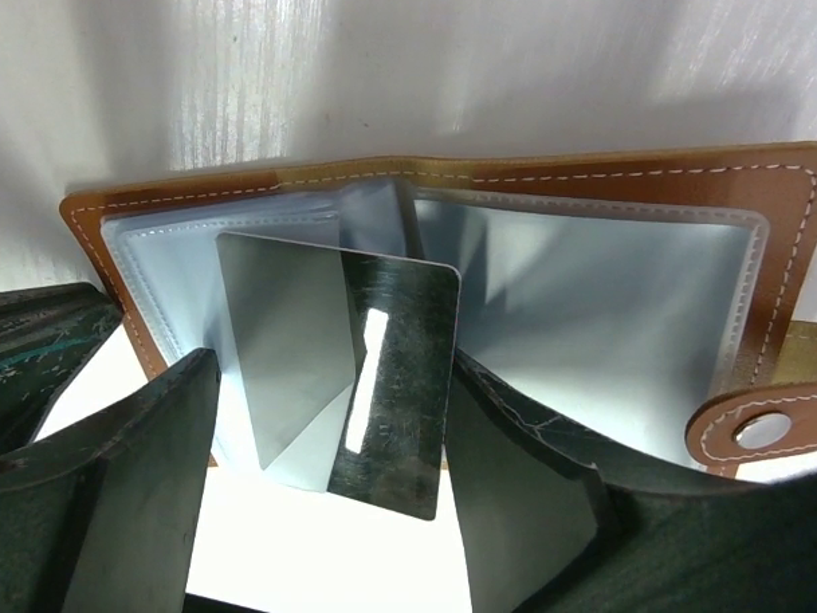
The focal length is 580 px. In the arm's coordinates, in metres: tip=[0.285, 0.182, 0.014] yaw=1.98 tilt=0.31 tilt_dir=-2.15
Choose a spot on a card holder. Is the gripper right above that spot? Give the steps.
Card holder: pixel (715, 209)
Going straight down, the gripper lands at: (325, 358)
Gap right in the image ≈ 0.074 m
Gap up in the image ≈ 0.053 m
Image right, in the arm's axes = (cos(yaw), sin(yaw)) = (cos(1.98), sin(1.98)) = (-0.398, 0.917)
Image up, in the arm's axes = (-sin(yaw), cos(yaw)) = (-0.917, -0.398)
Move = gap right × image right + gap up × image up = 0.074 × (-0.398, 0.917) + 0.053 × (-0.917, -0.398) = (-0.078, 0.047) m
Target = tip + move = (0.285, 0.182) + (-0.078, 0.047) = (0.207, 0.229) m
Distance to move = √((-0.078)² + 0.047²) = 0.091 m
Lined up (within 0.02 m)? 0.091 ≥ 0.02, so no
